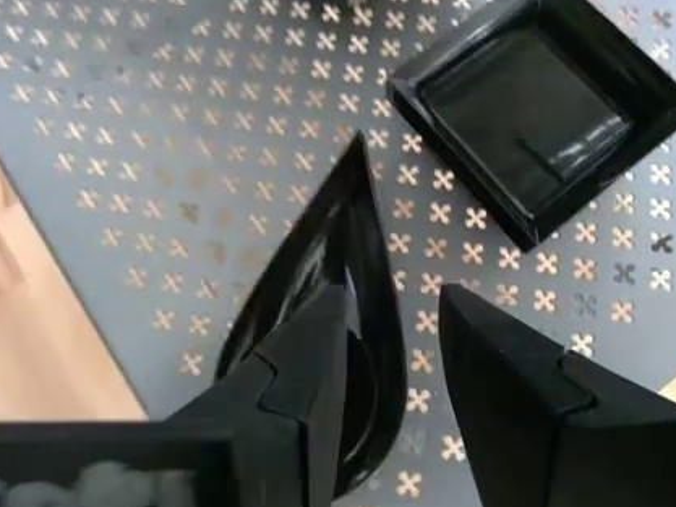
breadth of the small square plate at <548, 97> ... 6.3 cm.
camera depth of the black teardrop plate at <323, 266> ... 14.9 cm.
